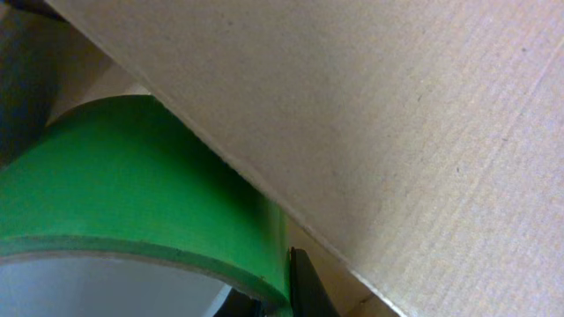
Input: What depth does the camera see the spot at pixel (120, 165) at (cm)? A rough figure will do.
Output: About 6 centimetres
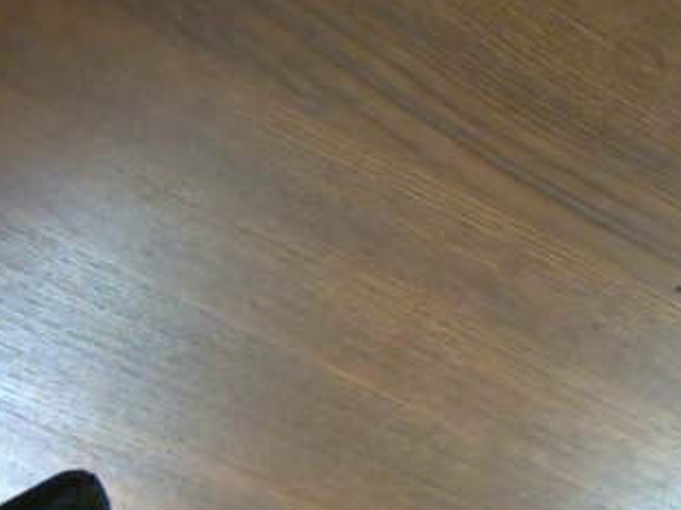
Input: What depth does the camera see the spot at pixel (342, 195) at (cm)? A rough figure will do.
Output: About 28 centimetres
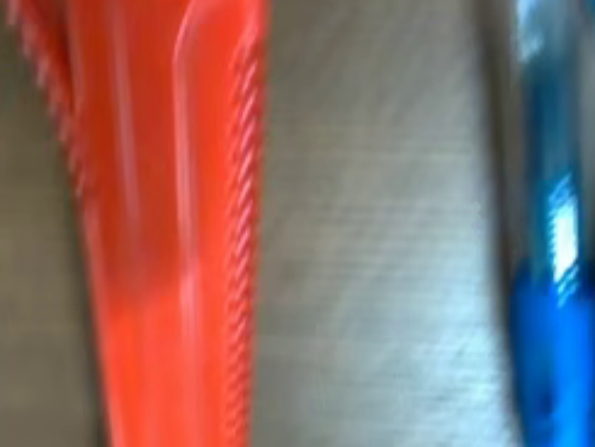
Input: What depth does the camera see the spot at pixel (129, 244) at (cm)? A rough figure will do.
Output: About 11 centimetres
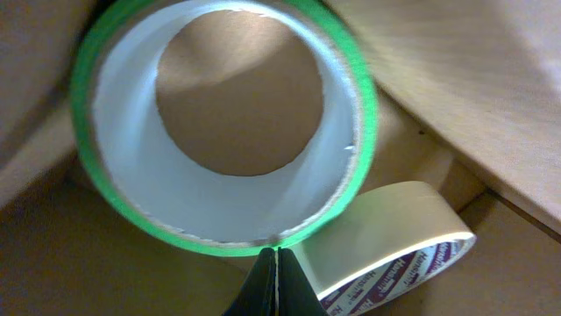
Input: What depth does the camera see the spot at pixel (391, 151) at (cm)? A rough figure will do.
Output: About 15 centimetres
